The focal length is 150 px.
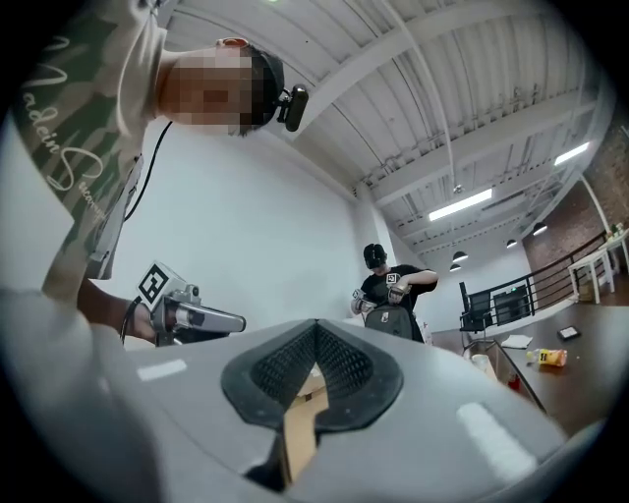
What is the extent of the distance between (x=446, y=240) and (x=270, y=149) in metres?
5.471

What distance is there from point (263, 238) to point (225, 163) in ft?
2.025

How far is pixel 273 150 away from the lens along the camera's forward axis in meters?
1.283

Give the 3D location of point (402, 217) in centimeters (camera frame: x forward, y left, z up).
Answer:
(328.3, -208.0, 76.5)

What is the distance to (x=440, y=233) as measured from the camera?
403.9 cm

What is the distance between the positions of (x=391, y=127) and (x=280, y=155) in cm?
136.5

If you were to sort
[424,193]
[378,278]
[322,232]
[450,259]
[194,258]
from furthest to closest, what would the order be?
[450,259] > [424,193] > [322,232] > [378,278] > [194,258]

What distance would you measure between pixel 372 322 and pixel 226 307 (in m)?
0.888

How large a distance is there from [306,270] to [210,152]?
1.109 m

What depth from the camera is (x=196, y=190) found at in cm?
68.5

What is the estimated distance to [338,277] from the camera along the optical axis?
134.6 cm

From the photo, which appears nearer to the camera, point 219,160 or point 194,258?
point 194,258

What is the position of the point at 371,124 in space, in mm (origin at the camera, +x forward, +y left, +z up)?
(1359, -637, 1445)

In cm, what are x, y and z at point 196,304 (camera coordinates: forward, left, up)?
(22.1, 22.4, -10.2)

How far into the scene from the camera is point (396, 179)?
195.1cm

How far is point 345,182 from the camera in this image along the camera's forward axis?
194.8 centimetres

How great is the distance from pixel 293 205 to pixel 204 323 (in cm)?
115.5

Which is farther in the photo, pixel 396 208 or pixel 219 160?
pixel 396 208

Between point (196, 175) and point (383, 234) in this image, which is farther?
point (383, 234)

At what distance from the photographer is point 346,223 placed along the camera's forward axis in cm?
181.2

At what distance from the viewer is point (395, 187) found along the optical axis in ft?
6.378

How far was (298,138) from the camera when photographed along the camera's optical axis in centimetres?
142.2

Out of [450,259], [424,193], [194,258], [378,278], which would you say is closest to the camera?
[194,258]
